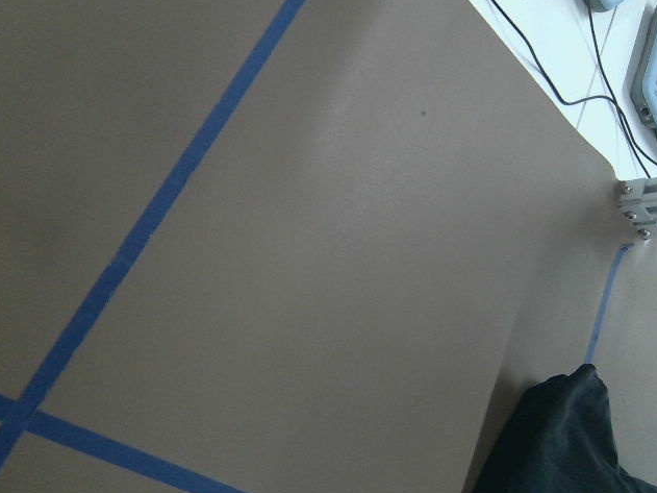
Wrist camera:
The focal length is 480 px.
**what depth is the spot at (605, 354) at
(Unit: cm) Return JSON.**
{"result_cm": 47.2}

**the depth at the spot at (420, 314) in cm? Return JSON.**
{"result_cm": 34.7}

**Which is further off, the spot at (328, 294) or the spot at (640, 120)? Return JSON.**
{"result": "spot at (640, 120)"}

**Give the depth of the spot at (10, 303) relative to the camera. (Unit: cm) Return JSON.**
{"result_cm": 21.8}

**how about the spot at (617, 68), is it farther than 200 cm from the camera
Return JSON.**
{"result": false}

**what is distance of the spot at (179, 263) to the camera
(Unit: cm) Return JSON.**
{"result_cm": 25.9}

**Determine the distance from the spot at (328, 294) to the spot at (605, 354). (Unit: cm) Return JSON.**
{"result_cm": 32.6}

